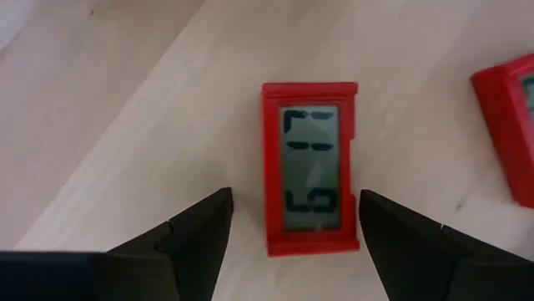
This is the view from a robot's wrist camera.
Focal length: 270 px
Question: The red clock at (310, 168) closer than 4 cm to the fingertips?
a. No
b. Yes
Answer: b

